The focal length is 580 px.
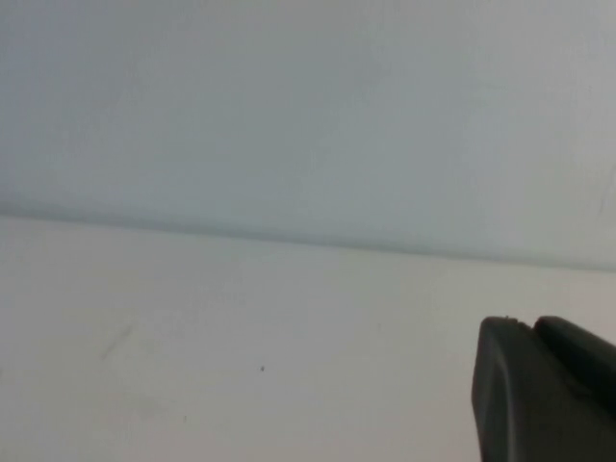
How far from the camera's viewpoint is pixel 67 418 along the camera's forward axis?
0.386 m

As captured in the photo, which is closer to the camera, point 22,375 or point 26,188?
point 22,375

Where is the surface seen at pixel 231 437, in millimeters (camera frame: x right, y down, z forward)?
(-47, 129, 379)

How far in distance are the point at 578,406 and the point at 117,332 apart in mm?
452

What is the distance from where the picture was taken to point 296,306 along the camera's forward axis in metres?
0.545

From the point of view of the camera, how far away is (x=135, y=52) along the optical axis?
0.569m

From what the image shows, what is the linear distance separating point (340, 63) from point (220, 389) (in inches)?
12.90

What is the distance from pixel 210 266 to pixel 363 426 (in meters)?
0.276

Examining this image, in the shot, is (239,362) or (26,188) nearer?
(239,362)

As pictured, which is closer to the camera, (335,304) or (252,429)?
(252,429)

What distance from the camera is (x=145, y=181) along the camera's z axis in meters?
0.638

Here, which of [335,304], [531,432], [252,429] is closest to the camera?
[531,432]

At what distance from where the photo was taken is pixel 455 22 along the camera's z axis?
542mm

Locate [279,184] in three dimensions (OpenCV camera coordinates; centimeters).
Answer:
(-2.7, -6.0, 63.5)

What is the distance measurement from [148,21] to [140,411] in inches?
14.21

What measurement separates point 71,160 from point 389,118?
0.341 m

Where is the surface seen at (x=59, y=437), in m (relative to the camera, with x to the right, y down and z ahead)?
(-0.154, 0.125, 0.369)

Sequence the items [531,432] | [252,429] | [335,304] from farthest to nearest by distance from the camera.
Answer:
[335,304] → [252,429] → [531,432]

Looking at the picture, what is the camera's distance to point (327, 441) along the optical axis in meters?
0.381

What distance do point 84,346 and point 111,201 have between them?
231mm

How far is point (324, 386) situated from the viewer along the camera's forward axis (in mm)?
435

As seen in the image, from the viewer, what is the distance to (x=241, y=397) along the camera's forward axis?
1.364 feet

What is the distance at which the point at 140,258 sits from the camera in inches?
24.31
